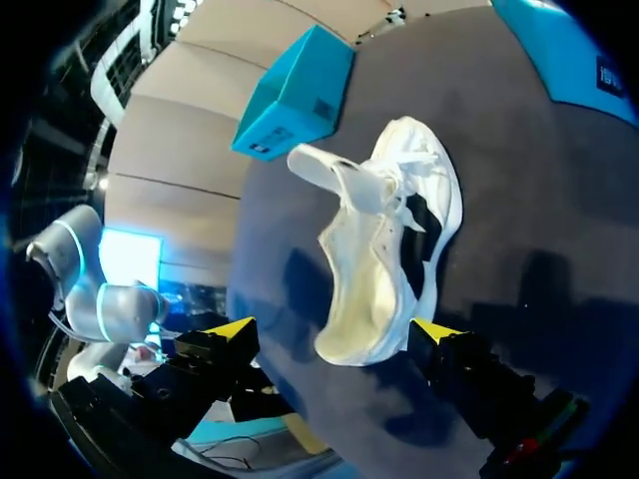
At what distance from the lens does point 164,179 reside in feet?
4.154

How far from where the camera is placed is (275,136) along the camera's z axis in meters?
0.450

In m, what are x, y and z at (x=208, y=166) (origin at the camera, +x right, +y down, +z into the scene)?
(-1.054, -0.670, 1.456)

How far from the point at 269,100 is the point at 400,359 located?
0.830 meters

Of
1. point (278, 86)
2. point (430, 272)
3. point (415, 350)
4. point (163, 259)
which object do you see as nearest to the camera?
point (415, 350)

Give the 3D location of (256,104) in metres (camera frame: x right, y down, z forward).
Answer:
(-0.270, -0.495, 0.579)

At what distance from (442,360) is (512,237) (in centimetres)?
17.4

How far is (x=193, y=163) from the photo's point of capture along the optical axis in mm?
1370

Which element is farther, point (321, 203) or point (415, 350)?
point (321, 203)

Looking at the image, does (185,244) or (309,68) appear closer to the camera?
(309,68)

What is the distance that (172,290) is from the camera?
1.557 m

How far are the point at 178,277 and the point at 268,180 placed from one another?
1.689 m

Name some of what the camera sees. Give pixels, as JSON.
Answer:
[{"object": "shoe", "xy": [385, 250]}]

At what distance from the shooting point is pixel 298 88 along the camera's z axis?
0.320m

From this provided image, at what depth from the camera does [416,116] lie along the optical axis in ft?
0.838

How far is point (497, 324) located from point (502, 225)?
104mm

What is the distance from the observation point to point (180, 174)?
1.338 m

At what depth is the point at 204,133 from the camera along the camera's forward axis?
51.49 inches
